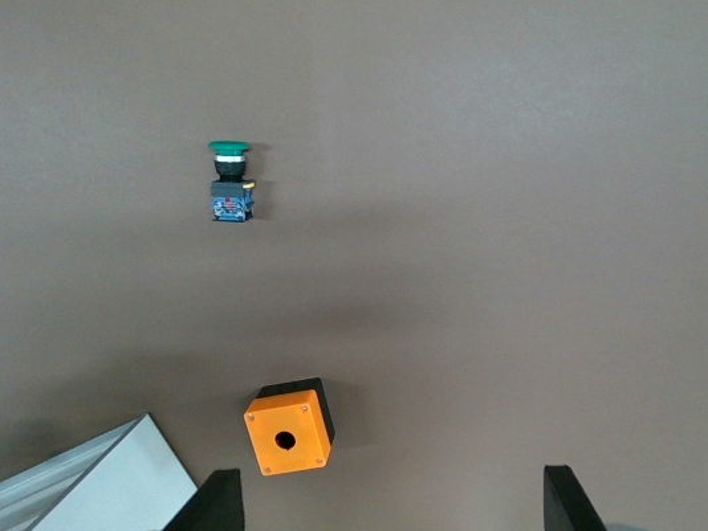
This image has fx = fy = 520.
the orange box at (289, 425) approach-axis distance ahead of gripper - 36.3 cm
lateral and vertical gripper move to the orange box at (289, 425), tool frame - 13.0 cm left, 12.6 cm down
